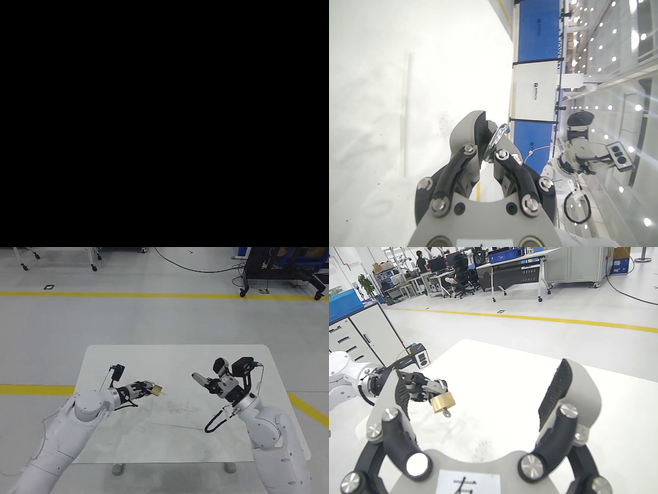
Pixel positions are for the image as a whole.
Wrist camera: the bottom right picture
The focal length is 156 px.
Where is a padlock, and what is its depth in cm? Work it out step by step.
Location: (442, 401)
Endpoints: (433, 410), (454, 401)
Apparent span = sqrt((454 - 433)^2 + (410 - 401)^2) = 23 px
Actual span: about 4.6 cm
Distance = focal length * actual span / apparent span = 156 * 4.6 / 23 = 31.2 cm
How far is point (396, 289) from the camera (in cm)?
608.2
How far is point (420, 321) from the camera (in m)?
4.15
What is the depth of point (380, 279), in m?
5.54
